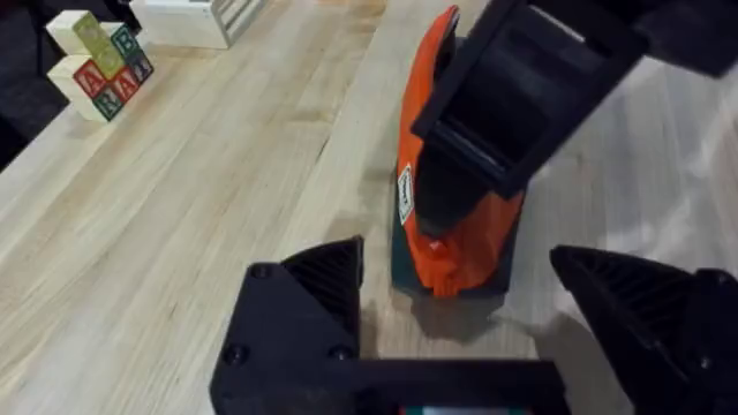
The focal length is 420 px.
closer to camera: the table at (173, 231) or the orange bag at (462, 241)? The orange bag
